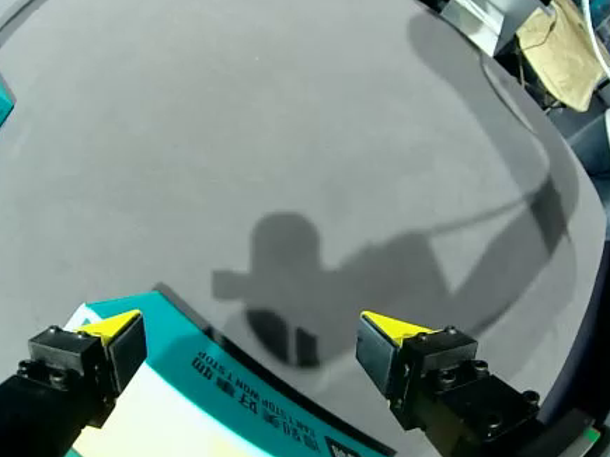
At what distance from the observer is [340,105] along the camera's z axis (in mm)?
340

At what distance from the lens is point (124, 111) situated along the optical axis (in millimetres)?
305

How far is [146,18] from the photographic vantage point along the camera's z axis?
0.325 m

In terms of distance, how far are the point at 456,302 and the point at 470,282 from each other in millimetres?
32

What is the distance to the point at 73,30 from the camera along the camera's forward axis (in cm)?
30.6

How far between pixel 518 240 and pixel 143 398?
0.531 metres

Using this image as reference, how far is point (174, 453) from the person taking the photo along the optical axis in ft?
0.846

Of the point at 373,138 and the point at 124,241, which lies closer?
the point at 124,241

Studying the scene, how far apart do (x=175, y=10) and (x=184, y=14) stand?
0.071ft

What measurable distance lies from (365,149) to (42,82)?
50.8 centimetres

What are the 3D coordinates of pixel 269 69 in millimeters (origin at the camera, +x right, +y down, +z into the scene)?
(-40, -201, 335)

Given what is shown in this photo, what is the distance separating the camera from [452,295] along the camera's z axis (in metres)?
0.330

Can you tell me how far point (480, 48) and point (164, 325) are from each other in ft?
2.041

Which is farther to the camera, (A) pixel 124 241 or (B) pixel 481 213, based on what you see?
(B) pixel 481 213

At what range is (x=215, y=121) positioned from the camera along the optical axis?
1.045 ft

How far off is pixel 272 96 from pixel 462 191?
0.269 meters

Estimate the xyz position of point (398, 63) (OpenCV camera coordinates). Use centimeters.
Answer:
(14.1, -22.9, 36.1)

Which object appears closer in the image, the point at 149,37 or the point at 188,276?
the point at 188,276

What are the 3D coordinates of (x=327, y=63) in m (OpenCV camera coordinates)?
(0.035, -0.214, 0.346)

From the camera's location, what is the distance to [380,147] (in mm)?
339

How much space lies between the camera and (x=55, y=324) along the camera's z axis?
0.261 m
